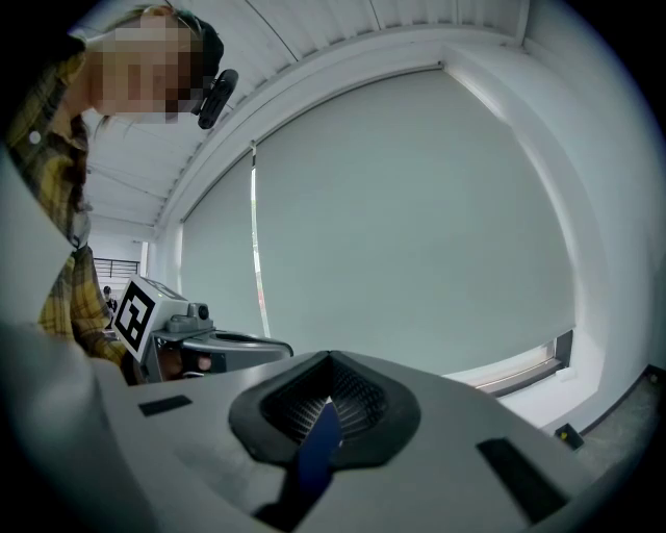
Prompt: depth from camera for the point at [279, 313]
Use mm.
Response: 839 millimetres

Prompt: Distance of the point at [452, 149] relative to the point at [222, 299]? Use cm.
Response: 172.9 centimetres

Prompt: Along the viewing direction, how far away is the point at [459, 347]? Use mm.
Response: 489 millimetres

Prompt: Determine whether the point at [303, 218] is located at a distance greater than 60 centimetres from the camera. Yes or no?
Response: yes

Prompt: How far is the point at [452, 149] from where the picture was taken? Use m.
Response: 0.525 metres

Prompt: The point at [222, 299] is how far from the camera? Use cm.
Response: 107.5 centimetres

